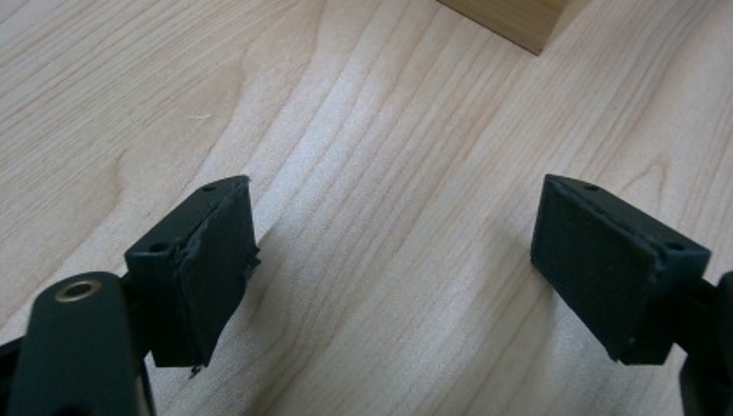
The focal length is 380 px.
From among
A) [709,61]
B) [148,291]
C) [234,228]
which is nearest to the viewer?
[148,291]

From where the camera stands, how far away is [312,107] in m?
0.123

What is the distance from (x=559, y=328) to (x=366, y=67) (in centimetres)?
9.9

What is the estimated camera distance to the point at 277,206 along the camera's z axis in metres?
0.108

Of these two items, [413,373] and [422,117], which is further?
[422,117]

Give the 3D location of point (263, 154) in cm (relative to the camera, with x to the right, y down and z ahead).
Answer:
(-3.1, -1.6, 11.5)

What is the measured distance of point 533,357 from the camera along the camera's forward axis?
0.091 m

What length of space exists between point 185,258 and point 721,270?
0.130 meters

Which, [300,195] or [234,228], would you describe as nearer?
[234,228]

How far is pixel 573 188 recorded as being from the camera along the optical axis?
0.249ft

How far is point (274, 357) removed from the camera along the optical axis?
0.091 metres

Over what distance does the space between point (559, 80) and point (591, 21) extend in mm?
34

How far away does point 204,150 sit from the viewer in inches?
4.56

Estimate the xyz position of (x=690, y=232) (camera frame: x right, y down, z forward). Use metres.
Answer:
(0.090, 0.007, 0.104)

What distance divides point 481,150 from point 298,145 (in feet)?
0.184

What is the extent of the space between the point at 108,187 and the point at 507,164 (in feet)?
0.388

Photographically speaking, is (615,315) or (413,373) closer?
(615,315)

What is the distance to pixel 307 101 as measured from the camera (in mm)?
123

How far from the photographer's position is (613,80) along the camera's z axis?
128 millimetres

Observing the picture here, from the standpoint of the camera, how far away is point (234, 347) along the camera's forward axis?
0.092 meters

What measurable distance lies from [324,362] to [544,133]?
94mm

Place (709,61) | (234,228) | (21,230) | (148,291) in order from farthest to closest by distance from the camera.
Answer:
(709,61)
(21,230)
(234,228)
(148,291)

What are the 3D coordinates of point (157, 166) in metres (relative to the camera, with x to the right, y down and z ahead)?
(-0.063, -0.013, 0.113)
